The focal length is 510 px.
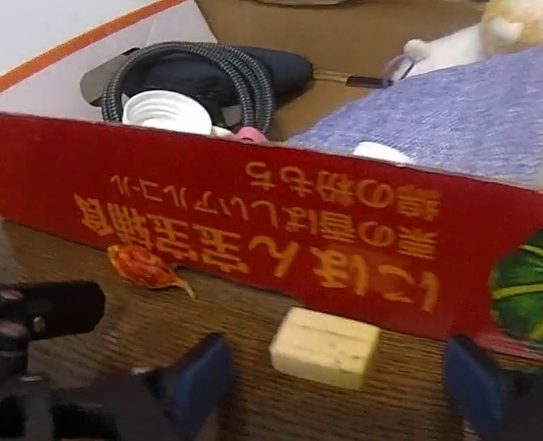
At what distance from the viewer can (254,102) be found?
0.272m

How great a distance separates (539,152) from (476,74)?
0.206 feet

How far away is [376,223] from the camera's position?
5.89 inches

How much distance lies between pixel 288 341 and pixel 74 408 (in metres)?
0.093

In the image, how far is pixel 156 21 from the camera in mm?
354

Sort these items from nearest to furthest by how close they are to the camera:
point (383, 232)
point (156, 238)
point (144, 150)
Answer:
1. point (383, 232)
2. point (144, 150)
3. point (156, 238)

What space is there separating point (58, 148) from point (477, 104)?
17.4 centimetres

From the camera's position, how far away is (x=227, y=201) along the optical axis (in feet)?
0.564

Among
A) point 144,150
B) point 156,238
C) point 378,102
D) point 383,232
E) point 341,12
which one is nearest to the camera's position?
point 383,232

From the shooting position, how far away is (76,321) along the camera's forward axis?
164 millimetres

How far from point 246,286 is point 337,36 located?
0.749 feet

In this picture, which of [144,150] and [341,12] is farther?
[341,12]

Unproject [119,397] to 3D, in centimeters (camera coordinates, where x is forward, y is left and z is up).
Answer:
(8.4, 2.7, -3.1)

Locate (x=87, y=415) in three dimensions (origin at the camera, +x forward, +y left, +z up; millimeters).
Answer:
(81, 33, -34)

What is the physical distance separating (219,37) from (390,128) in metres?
0.224

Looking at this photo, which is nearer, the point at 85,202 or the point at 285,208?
the point at 285,208

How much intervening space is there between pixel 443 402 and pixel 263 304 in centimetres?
7.8

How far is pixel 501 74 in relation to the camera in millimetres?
186

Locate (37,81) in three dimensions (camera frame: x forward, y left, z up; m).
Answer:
(0.270, 0.138, 0.079)

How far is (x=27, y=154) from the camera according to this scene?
0.214 meters

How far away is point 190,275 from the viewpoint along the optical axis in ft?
0.706

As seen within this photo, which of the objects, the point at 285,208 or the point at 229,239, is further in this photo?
the point at 229,239

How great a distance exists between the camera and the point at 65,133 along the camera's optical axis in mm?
191
